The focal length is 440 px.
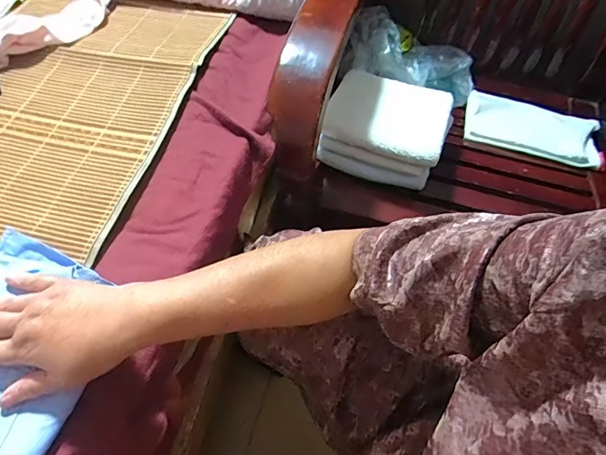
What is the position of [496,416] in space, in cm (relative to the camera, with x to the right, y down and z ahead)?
(12.7, 12.5, 29.0)

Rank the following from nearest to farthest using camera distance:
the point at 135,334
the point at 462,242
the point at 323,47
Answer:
the point at 462,242 → the point at 135,334 → the point at 323,47

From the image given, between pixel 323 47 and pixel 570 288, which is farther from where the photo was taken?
pixel 323 47

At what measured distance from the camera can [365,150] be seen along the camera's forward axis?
684 mm

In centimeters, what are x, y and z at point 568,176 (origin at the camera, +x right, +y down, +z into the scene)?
(47.4, -9.2, 78.4)

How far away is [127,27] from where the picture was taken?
735mm

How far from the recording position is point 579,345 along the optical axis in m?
0.241

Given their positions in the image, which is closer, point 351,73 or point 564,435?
point 564,435

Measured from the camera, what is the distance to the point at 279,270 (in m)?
0.393

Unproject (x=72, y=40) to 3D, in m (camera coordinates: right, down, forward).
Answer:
(-0.369, -0.299, 0.704)

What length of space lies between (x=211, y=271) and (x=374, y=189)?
1.290 ft

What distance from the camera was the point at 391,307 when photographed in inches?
14.05

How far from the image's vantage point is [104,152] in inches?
22.71

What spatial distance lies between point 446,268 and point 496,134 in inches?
26.54

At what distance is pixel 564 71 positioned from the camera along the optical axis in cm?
96.8

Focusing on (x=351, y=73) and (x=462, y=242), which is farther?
(x=351, y=73)

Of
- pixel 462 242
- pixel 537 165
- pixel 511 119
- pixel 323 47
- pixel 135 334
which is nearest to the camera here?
pixel 462 242

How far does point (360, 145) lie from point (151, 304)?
422 millimetres

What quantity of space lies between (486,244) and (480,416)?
0.116 metres

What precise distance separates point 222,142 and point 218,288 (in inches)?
11.09

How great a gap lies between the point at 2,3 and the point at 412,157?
2.462ft

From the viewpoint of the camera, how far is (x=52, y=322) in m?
0.375

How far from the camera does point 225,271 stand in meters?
0.397
